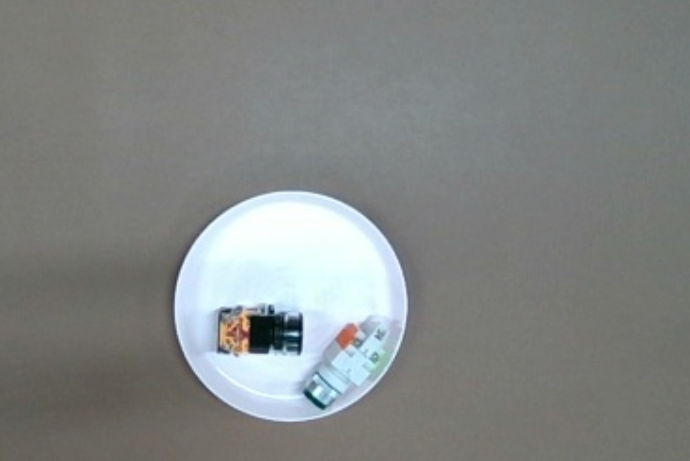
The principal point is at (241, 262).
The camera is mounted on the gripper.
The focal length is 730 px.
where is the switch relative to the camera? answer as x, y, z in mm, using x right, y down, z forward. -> (12, 55, 564)
